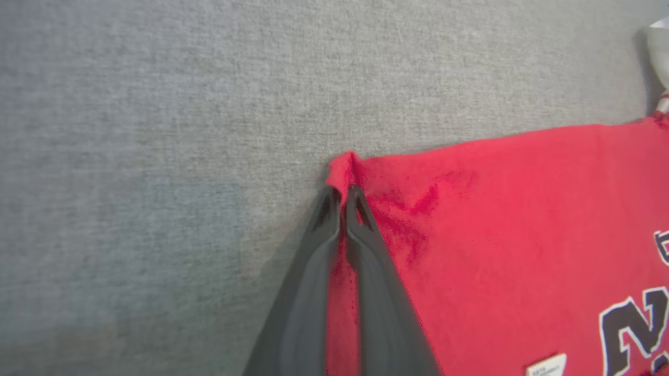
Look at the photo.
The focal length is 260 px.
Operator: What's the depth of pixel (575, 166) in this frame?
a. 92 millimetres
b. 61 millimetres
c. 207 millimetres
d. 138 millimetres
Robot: d. 138 millimetres
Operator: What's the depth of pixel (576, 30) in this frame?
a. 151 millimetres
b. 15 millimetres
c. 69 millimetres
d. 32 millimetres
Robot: a. 151 millimetres
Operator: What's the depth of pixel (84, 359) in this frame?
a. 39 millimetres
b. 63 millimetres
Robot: b. 63 millimetres
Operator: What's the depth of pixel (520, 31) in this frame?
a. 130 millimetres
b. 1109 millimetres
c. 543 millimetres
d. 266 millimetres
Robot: a. 130 millimetres
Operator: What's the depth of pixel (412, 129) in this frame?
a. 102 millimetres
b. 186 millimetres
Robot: a. 102 millimetres
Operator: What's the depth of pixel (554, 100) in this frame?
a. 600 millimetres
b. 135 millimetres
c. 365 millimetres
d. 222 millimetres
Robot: b. 135 millimetres
